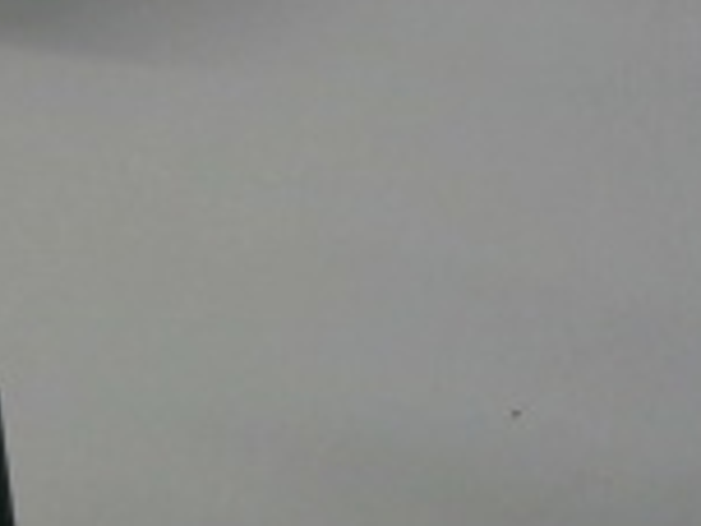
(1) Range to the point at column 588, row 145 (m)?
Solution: 0.207
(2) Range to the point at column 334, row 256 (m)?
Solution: 0.198
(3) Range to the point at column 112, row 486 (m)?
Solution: 0.170
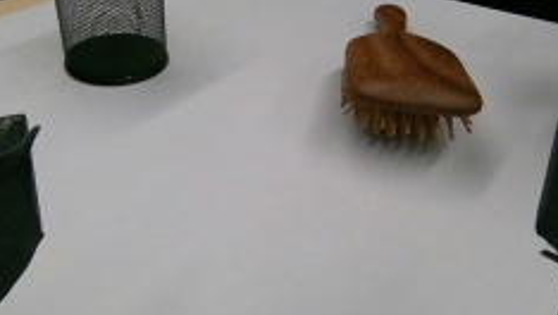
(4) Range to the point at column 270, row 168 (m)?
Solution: 0.321
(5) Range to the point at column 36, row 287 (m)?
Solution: 0.237
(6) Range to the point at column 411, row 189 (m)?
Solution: 0.314
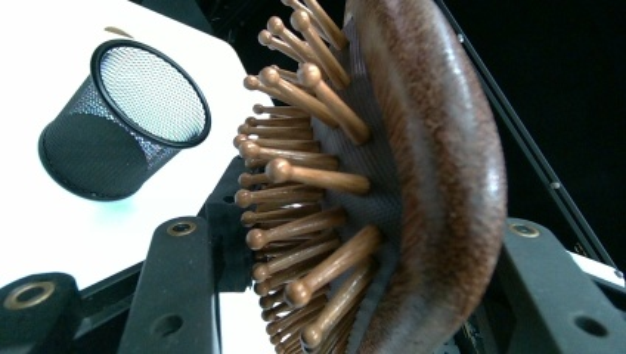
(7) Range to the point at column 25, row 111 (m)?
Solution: 0.248
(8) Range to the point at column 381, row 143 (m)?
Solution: 0.067
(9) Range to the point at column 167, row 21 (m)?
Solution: 0.490
